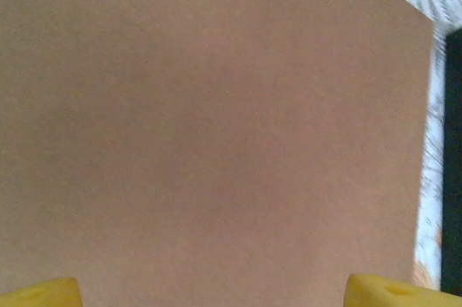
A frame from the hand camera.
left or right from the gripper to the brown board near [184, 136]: Left
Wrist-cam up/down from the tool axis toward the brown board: Up
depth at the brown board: 175mm
